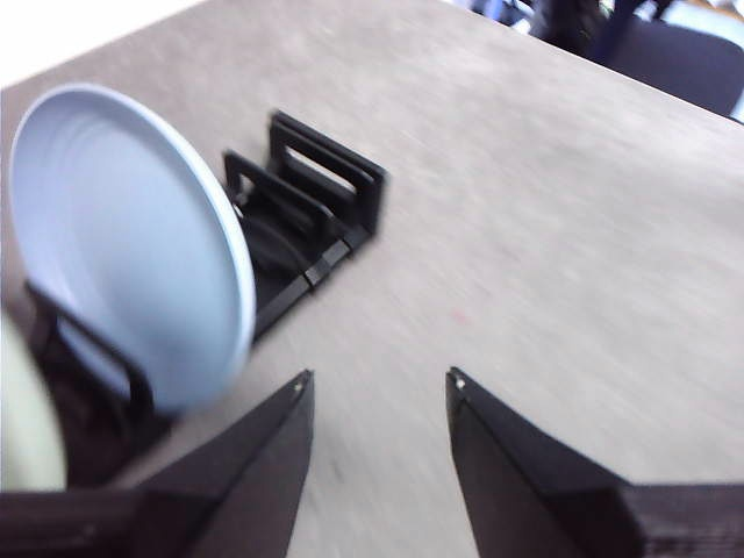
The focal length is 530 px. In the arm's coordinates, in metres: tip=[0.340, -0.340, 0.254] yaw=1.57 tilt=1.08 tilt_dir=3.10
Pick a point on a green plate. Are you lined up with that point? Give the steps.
Green plate: pixel (26, 417)
Spot straight below the gripper: below the image
Error right in the image ≈ -0.134 m
Error up in the image ≈ 0.030 m
Image right, in the arm's axes = (cos(yaw), sin(yaw)) = (cos(1.57), sin(1.57)) = (0.001, 1.000)
Image up, in the arm's axes = (-sin(yaw), cos(yaw)) = (-1.000, 0.001)
Move = error right × image right + error up × image up = -0.134 × (0.001, 1.000) + 0.030 × (-1.000, 0.001) = (-0.030, -0.134) m
New position = tip + move = (0.340, -0.340) + (-0.030, -0.134) = (0.310, -0.474) m
Distance to move = √((-0.030)² + (-0.134)²) = 0.137 m
Lined up (within 0.02 m)? 0.137 ≥ 0.02, so no
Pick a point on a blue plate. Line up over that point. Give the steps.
Blue plate: pixel (127, 244)
Spot straight below the gripper: below the image
Error right in the image ≈ -0.147 m
Error up in the image ≈ 0.165 m
Image right, in the arm's axes = (cos(yaw), sin(yaw)) = (cos(1.57), sin(1.57)) = (0.001, 1.000)
Image up, in the arm's axes = (-sin(yaw), cos(yaw)) = (-1.000, 0.001)
Move = error right × image right + error up × image up = -0.147 × (0.001, 1.000) + 0.165 × (-1.000, 0.001) = (-0.165, -0.147) m
New position = tip + move = (0.340, -0.340) + (-0.165, -0.147) = (0.175, -0.487) m
Distance to move = √((-0.165)² + (-0.147)²) = 0.221 m
Lined up already (within 0.02 m)? 0.221 ≥ 0.02, so no
